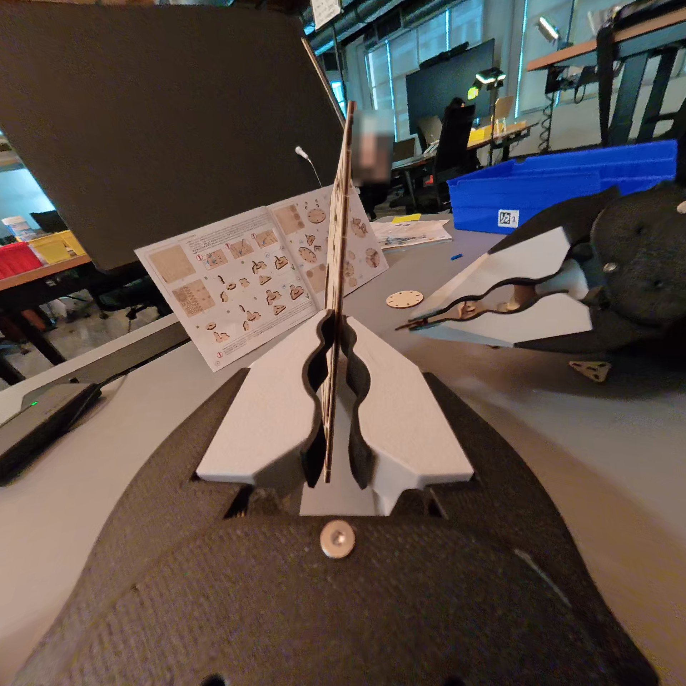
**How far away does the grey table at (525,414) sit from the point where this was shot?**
22.5 centimeters

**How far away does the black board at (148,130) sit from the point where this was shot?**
36.1 centimeters

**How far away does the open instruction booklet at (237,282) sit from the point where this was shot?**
39.3 centimeters

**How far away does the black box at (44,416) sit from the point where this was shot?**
32.1 centimeters

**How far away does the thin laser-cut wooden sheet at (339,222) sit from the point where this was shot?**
14.3 centimeters

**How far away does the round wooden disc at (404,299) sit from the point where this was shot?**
42.3 centimeters

